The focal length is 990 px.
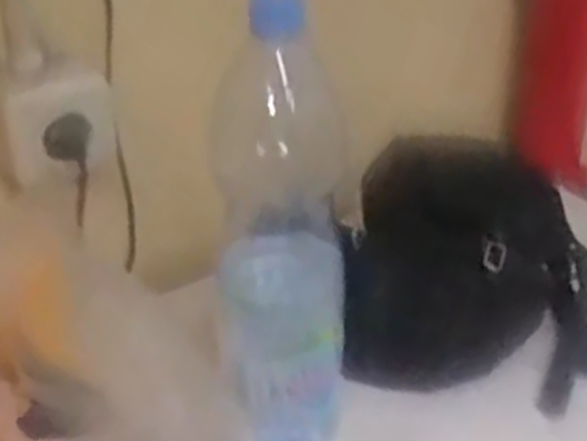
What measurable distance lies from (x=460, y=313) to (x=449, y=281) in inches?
1.14

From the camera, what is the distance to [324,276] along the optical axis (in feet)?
2.174

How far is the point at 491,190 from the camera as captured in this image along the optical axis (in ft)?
2.488

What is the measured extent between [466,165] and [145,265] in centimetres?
30.9

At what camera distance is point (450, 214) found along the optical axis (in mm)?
768

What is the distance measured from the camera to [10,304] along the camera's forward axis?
1.865 feet

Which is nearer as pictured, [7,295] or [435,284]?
[7,295]

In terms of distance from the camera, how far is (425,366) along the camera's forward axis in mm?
805

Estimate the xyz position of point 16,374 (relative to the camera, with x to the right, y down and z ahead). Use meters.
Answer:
(-0.143, 0.080, 0.542)

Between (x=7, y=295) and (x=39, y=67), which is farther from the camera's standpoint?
(x=39, y=67)

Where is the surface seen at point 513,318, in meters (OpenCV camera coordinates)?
(0.175, 0.079, 0.778)

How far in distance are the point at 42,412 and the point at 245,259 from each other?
0.170 metres

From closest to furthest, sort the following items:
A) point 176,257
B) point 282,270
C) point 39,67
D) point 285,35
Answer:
point 285,35 < point 282,270 < point 39,67 < point 176,257

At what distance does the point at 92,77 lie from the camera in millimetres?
755

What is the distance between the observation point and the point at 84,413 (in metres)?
0.563

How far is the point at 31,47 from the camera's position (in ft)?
2.367

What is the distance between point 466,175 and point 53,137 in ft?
1.000

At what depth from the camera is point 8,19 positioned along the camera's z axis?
71.2 centimetres

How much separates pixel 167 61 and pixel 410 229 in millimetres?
234

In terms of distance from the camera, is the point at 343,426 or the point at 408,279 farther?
the point at 408,279

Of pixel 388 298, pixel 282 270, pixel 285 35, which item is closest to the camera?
pixel 285 35

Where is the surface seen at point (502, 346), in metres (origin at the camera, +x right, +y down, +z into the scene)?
(0.168, 0.102, 0.788)

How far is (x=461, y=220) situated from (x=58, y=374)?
339mm
